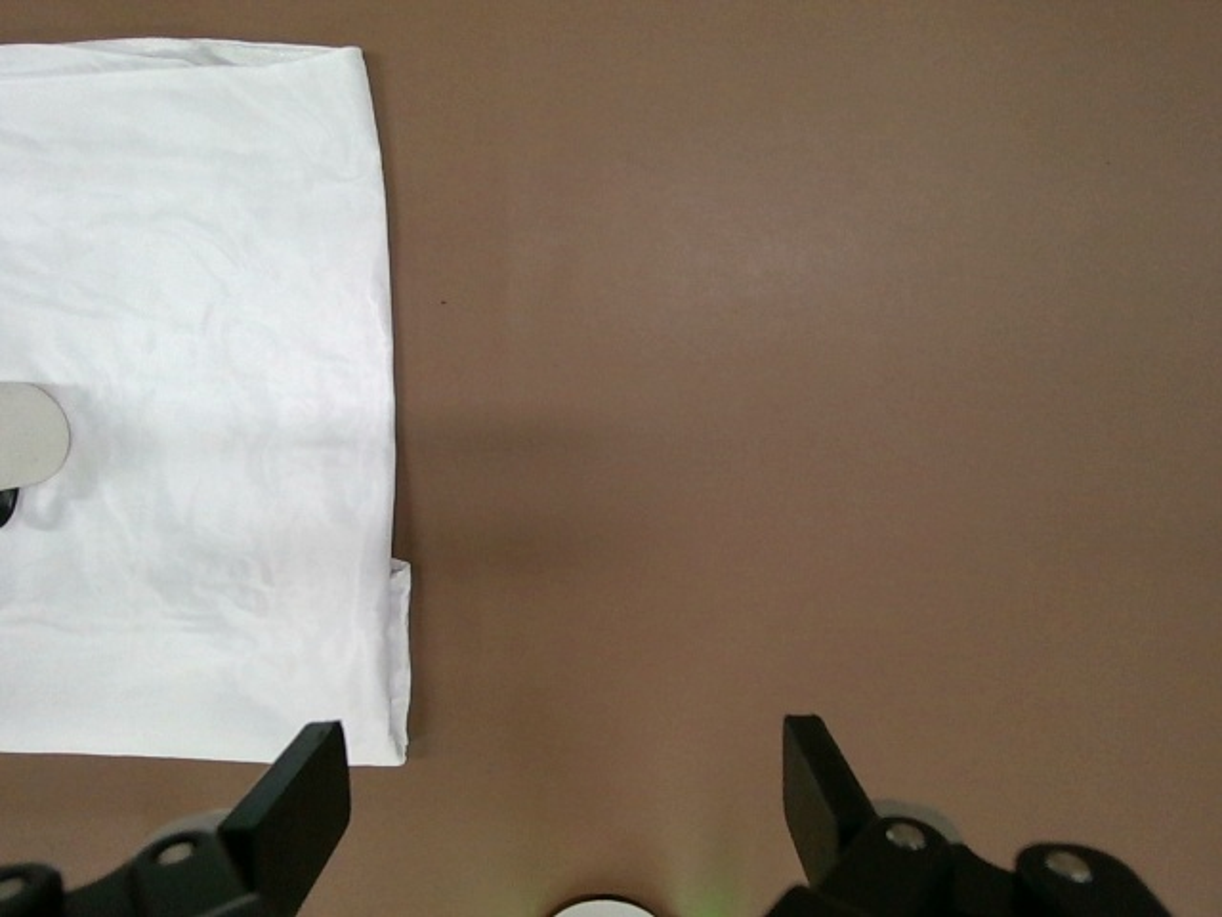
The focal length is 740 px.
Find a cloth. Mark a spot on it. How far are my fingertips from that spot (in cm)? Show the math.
Where the fingertips would meet: pixel (567, 730), depth ≈ 16.4 cm
Cloth: pixel (191, 342), depth ≈ 60.6 cm
Ahead = object depth - fingertip depth = 60.6 - 16.4 = 44.2 cm
Right of the fingertips ≈ -34.0 cm
Down from the fingertips ≈ -15.8 cm
Total distance = sqrt(ahead^2 + right^2 + down^2) = sqrt(44.2^2 + (-34.0)^2 + (-15.8)^2) = 58.0 cm
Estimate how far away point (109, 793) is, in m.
0.684
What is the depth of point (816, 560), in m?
0.631
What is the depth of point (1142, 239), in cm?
57.8
